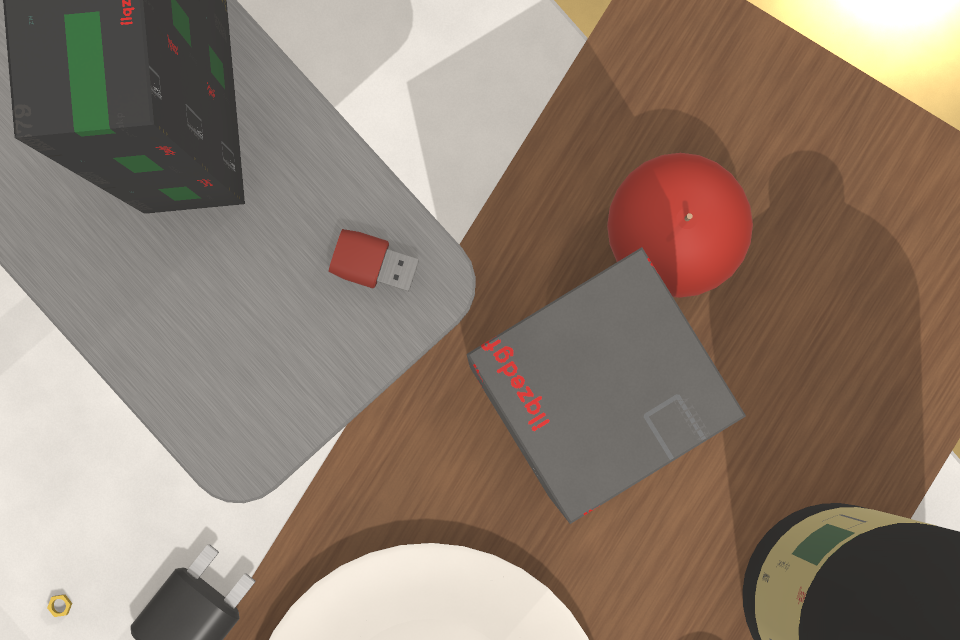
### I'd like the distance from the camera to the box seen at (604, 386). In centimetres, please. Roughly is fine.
Roughly 67 centimetres from the viewpoint.

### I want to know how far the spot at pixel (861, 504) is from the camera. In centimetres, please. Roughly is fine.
Its depth is about 88 centimetres.

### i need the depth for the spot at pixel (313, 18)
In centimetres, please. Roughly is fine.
Roughly 89 centimetres from the viewpoint.

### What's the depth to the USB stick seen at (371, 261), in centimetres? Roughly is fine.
Its depth is about 65 centimetres.

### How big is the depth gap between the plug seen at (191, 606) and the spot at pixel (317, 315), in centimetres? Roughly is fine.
It's 19 centimetres deeper.

